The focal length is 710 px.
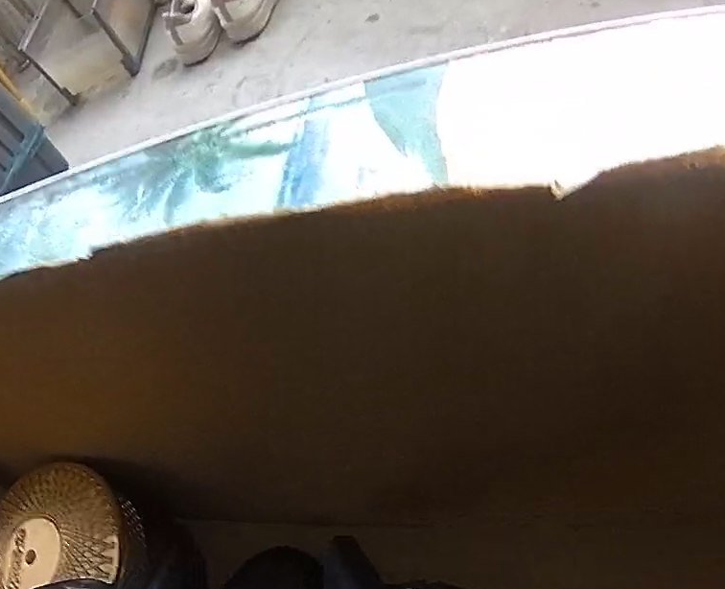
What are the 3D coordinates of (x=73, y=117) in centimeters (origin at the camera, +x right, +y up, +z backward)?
(-62.6, 40.8, -146.6)

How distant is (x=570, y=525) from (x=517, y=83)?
168 millimetres

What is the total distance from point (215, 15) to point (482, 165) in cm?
127.4

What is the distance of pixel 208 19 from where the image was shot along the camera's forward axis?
1348mm

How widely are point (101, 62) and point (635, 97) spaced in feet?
4.759

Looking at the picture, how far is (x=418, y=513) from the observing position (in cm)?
17.0

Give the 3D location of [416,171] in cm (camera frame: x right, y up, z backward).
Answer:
(2.0, 4.5, -25.6)

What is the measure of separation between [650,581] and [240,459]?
101 mm

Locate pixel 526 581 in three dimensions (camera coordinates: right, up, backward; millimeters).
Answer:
(41, -67, -158)

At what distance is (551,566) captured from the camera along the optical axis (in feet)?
0.518

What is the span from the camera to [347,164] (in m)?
0.273

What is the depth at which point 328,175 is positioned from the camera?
0.274 meters

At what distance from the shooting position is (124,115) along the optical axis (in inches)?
54.55

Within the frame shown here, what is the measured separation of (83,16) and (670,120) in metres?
1.623

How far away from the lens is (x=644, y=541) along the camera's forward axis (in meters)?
0.153

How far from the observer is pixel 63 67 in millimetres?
1435

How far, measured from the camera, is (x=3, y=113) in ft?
3.628

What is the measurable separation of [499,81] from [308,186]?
3.36 inches
